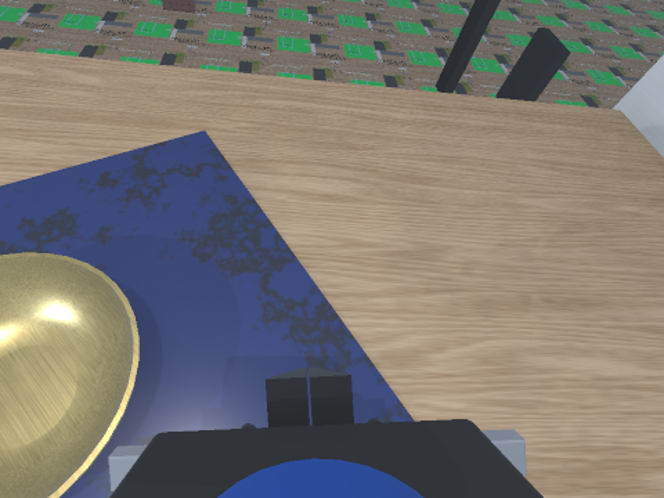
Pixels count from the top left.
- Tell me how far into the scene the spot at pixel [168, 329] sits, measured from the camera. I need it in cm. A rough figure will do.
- 24 cm
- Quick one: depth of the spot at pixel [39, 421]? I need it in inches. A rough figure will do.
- 7 in
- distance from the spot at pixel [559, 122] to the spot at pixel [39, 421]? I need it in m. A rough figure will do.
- 0.63 m
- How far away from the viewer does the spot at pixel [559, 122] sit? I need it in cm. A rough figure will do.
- 52 cm
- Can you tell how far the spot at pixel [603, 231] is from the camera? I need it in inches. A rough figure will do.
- 16 in
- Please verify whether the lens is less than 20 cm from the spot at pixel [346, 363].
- no
